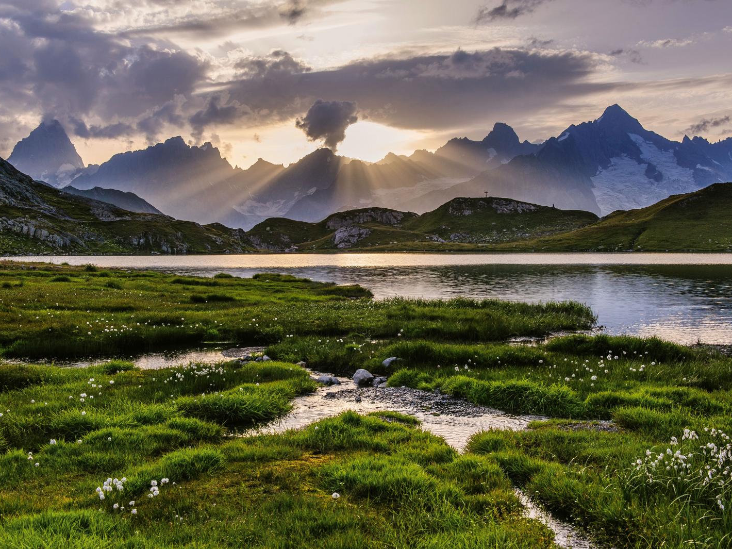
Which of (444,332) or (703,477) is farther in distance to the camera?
(444,332)

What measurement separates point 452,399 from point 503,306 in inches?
1072

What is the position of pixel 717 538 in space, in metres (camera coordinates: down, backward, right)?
(3.88, -6.21, 5.14)

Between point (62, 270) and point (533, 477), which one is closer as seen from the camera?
point (533, 477)

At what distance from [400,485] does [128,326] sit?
2609 cm

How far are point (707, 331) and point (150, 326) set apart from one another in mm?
40654

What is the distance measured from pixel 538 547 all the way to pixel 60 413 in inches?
509

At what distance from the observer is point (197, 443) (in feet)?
37.2

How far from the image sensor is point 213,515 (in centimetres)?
752

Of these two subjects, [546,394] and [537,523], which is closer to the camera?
[537,523]

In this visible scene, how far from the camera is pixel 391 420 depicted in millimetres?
12948

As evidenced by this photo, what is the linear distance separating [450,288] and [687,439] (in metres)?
56.7

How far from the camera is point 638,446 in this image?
9.40m

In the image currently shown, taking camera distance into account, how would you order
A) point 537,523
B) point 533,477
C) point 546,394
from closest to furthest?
point 537,523, point 533,477, point 546,394

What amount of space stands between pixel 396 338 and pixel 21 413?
1993cm

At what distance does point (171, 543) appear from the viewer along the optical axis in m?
6.65

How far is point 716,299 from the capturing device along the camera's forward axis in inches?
1943

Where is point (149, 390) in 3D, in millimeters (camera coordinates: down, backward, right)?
(4141, -15579, -7687)

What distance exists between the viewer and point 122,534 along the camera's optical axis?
269 inches

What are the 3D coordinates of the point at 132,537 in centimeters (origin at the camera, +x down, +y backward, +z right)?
(398, -661, -351)

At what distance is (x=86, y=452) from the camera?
10.2 metres

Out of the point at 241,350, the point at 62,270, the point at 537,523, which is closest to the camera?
the point at 537,523

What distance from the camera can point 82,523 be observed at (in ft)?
23.1
